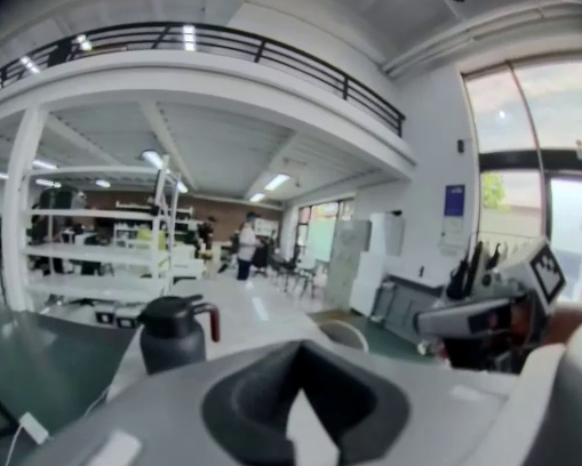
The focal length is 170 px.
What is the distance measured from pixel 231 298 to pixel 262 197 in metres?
4.64

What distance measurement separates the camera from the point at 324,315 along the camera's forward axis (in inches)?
103.58

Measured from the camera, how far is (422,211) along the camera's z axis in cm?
224.8

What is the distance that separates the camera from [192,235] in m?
5.28

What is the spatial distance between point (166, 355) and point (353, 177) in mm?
4147

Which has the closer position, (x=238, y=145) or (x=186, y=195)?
(x=238, y=145)

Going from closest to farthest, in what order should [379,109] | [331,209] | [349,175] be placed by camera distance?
1. [379,109]
2. [349,175]
3. [331,209]

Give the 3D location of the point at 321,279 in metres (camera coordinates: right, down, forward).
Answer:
(0.860, 1.281, 4.589)

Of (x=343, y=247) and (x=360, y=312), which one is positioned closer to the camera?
(x=360, y=312)

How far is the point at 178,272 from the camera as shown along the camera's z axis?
2028 millimetres

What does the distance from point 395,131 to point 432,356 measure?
344.0 centimetres

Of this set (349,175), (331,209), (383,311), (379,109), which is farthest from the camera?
(331,209)

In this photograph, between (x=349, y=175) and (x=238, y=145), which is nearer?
(x=238, y=145)

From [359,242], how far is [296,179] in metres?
1.86

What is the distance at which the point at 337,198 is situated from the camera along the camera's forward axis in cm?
427.9

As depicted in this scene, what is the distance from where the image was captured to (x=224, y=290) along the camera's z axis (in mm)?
946

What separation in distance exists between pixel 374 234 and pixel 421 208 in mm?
861

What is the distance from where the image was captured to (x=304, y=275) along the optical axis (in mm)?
3844

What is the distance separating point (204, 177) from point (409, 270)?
5.43m

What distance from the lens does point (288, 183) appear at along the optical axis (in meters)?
4.67

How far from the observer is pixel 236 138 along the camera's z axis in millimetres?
2674

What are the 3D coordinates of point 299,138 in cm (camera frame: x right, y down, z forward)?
(10.0, -128.1, 221.9)

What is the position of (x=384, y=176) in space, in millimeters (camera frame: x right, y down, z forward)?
(1736, -1104, 2954)
